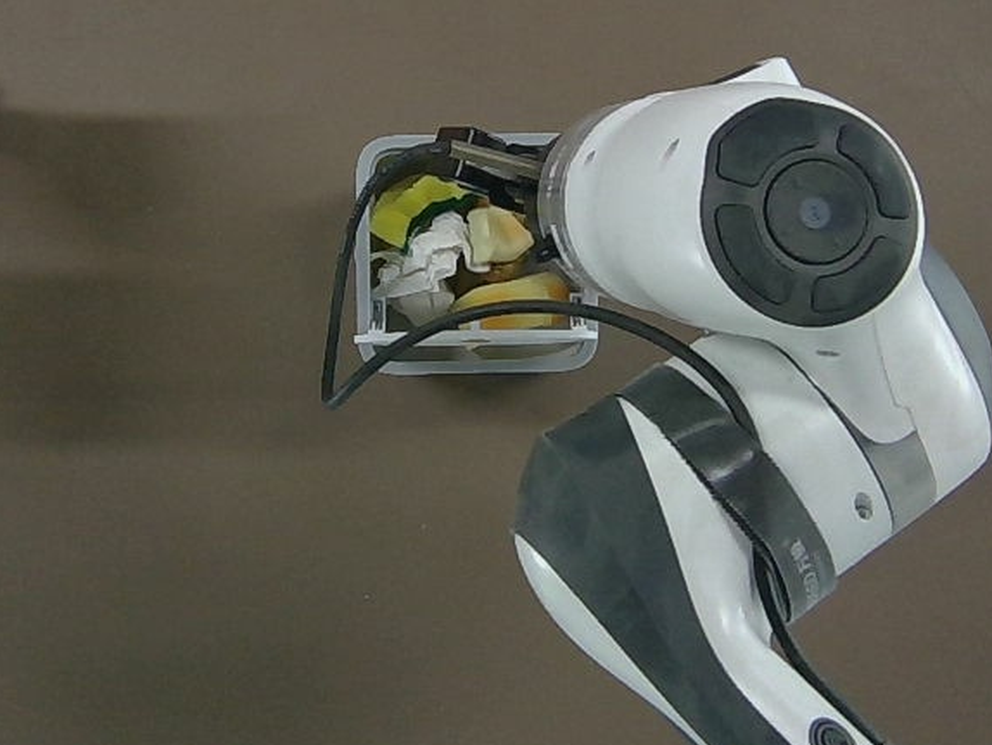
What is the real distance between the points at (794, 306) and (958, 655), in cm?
59.2
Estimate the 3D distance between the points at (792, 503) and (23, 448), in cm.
62.7
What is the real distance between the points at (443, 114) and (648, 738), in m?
0.459
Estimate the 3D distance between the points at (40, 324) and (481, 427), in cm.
32.4
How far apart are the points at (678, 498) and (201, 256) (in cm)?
53.7
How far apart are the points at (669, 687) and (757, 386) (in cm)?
10.1
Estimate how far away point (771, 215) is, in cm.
35.5
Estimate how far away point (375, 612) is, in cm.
82.2
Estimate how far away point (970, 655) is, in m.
0.817
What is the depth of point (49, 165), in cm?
85.9
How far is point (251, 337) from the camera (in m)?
0.849
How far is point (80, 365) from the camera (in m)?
0.848
